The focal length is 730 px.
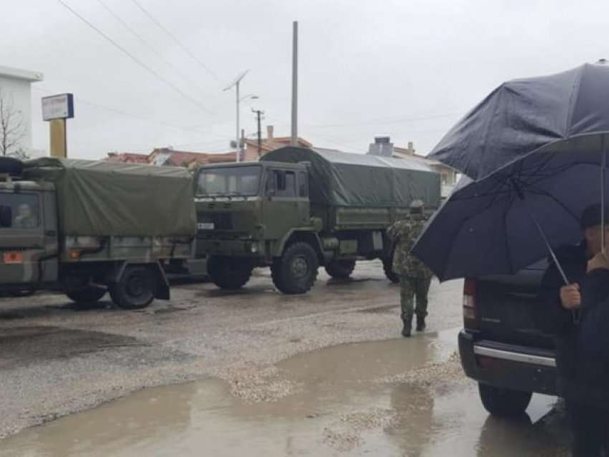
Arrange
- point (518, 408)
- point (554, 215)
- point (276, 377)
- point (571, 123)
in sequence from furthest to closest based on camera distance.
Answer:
point (276, 377)
point (518, 408)
point (554, 215)
point (571, 123)

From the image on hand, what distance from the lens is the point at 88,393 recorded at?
21.4 ft

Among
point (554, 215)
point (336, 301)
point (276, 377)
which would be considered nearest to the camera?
point (554, 215)

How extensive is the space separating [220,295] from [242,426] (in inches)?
345

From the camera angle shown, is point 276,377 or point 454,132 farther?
point 276,377

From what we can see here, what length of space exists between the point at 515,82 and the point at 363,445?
2814 millimetres

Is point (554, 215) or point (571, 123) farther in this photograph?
point (554, 215)

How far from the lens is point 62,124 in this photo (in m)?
19.4

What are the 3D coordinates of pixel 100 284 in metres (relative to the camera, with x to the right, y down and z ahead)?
(-3.34, 0.93, 12.02)

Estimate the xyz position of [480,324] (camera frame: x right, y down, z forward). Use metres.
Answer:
(1.24, 0.67, 5.13)

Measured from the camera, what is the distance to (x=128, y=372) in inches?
292

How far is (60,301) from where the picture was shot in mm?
13320

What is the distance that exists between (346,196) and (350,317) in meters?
4.79

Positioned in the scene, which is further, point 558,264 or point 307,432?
point 307,432

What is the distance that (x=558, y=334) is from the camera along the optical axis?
3.46 metres

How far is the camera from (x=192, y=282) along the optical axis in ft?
55.3

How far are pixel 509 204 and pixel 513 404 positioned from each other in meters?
2.03

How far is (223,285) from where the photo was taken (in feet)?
50.1

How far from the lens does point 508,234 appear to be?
452 cm

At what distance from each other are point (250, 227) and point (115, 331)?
4.22 meters

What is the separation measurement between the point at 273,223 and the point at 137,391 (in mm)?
7411

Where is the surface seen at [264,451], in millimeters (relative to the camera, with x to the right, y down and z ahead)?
(-274, 1534, 5031)

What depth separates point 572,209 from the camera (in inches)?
182
